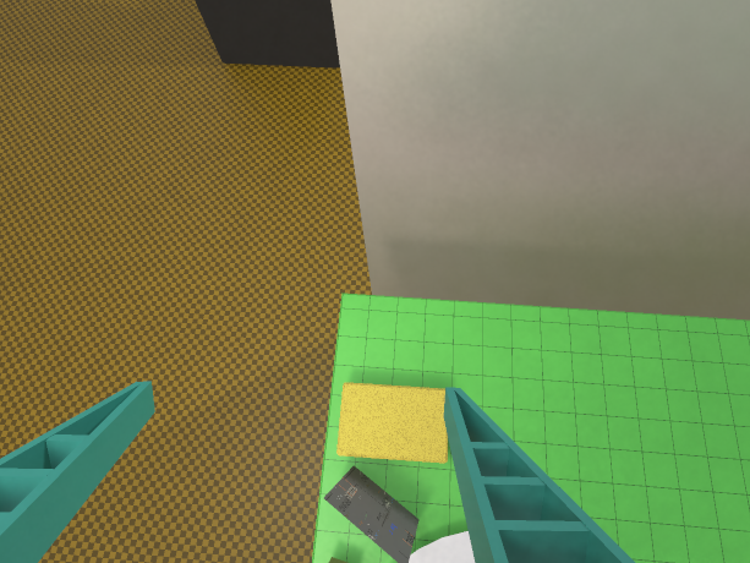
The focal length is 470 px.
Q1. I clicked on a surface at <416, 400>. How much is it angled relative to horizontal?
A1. 0°

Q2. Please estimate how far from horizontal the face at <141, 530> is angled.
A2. 0°

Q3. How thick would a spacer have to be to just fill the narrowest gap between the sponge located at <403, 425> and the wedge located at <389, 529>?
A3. 0.8 cm

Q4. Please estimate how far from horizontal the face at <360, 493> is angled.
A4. 76°

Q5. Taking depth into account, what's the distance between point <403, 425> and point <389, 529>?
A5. 8.1 cm

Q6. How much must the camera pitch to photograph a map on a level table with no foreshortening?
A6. 19°

